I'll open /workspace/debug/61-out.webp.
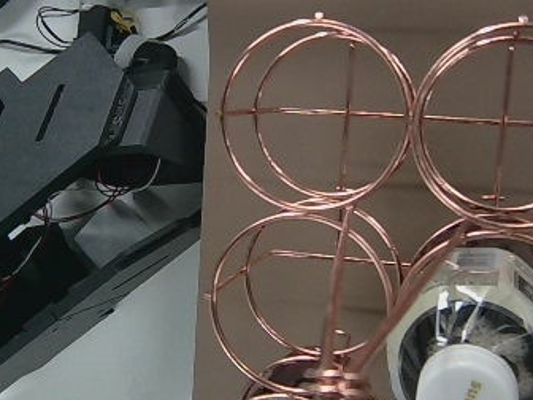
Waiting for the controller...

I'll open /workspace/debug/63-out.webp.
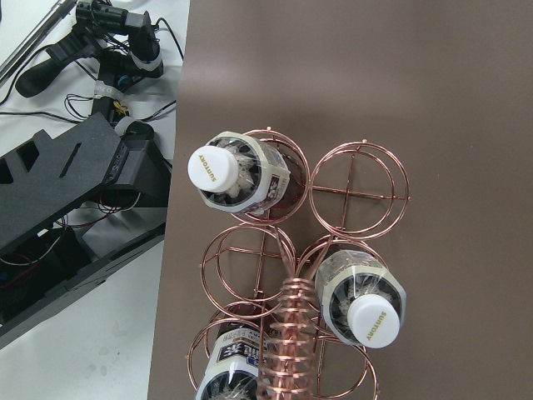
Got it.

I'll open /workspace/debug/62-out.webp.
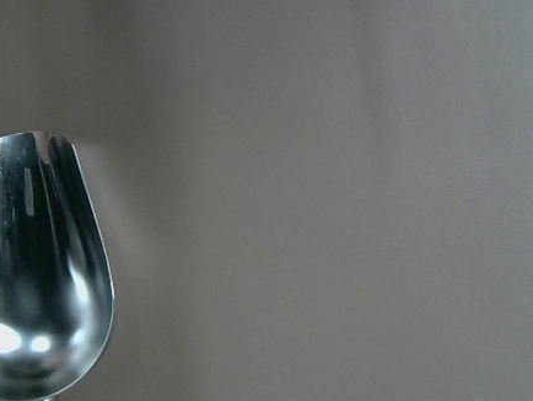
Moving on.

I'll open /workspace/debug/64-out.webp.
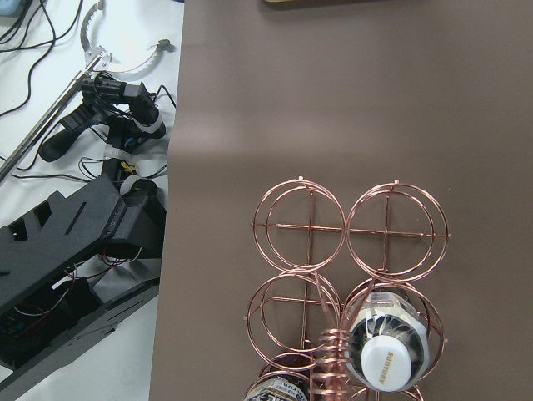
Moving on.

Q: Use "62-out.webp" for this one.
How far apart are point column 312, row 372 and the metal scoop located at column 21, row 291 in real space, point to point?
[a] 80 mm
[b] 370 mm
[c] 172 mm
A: c
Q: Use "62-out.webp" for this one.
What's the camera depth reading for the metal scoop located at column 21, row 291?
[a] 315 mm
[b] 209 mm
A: a
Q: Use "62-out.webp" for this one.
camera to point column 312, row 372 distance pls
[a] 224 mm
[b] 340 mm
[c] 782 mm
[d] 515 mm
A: b
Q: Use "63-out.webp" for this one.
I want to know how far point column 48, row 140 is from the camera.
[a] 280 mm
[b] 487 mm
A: b
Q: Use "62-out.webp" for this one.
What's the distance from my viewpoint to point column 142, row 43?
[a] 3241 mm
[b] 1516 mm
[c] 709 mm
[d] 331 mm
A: d
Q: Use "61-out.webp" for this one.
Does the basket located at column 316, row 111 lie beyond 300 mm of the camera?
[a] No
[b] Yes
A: b
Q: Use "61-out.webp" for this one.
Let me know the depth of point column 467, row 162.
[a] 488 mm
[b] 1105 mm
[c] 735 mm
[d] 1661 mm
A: a
